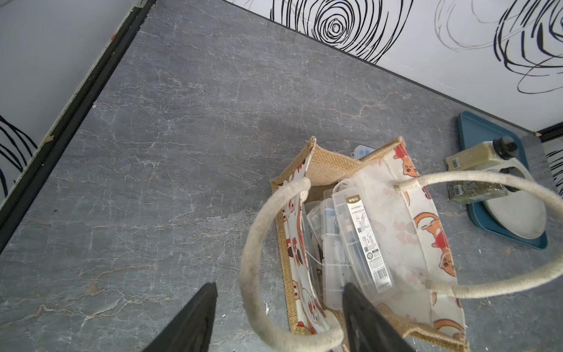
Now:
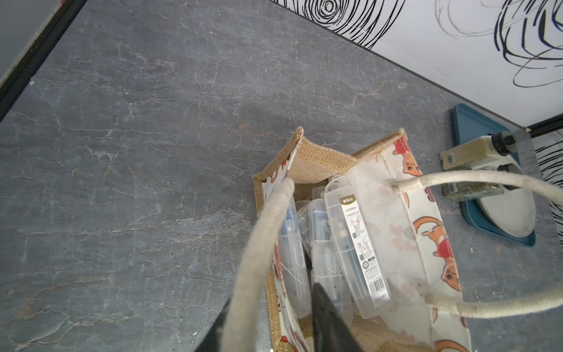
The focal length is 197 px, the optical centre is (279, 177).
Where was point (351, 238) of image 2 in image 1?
[356, 233]
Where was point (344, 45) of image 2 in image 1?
[350, 62]
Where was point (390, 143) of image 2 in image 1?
[390, 149]
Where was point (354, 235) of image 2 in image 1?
[359, 230]
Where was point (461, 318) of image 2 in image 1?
[456, 299]
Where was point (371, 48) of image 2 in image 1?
[376, 63]
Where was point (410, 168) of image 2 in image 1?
[409, 170]
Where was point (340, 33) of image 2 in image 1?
[347, 51]
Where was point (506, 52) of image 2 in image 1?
[507, 62]
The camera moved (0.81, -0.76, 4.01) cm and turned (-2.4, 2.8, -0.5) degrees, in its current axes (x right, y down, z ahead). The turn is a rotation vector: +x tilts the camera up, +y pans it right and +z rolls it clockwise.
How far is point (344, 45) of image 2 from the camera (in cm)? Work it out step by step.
Same point in image 1: (350, 62)
Lens distortion: small, but non-square pixels can throw off triangulation
Estimated depth ≈ 44.5 cm
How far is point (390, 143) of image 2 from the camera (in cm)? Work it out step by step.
Same point in image 1: (390, 149)
Lens distortion: small
Without the rotation = (390, 149) rotated by (2.4, -2.8, 0.5) degrees = (379, 142)
Shift in x = 379 - 390 = -11 px
Pixels from centre = 379 - 279 = 100 px
Depth = (focal length * move right - pixels from centre * move ahead) / shift = (197 * 0.81 - 100 * 4.01) / (-11) = (159.57 - 401) / (-11) = -241.43 / (-11) = 21.9 cm
